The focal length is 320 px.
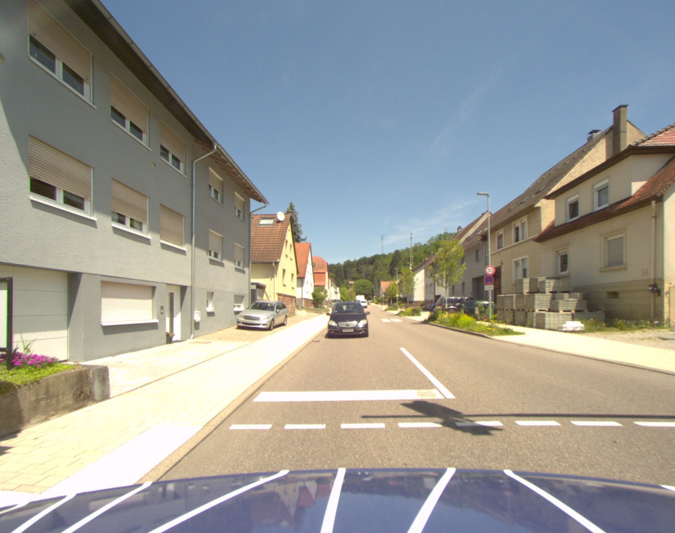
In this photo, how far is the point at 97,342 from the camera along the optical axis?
7962mm

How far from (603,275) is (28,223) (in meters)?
20.6

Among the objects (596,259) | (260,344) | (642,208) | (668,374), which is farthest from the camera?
(596,259)

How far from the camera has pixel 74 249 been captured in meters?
7.60

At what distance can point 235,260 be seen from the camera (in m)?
17.3

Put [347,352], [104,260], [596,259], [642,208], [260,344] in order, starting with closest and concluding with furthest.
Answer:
[104,260]
[347,352]
[260,344]
[642,208]
[596,259]

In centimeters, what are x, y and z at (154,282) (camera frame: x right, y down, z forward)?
(-580, 54, 1033)

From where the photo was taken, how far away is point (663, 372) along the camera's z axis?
660cm

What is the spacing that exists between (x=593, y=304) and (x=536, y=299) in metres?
2.96

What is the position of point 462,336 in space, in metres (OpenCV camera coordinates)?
(5.69, 3.21, 14.33)

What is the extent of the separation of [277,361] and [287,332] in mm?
7601

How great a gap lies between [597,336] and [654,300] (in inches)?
108

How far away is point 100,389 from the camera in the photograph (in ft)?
15.4

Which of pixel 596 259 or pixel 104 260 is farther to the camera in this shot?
pixel 596 259

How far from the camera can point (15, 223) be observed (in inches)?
250

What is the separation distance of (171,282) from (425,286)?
4794cm

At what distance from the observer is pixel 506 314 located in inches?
711

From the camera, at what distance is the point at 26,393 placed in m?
3.69

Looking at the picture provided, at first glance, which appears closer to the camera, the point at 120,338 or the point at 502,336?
the point at 120,338

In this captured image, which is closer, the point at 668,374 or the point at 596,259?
the point at 668,374

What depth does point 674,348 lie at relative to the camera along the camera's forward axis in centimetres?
909

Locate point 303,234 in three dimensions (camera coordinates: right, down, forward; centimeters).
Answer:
(-618, -541, 5925)

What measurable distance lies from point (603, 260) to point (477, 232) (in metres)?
24.3
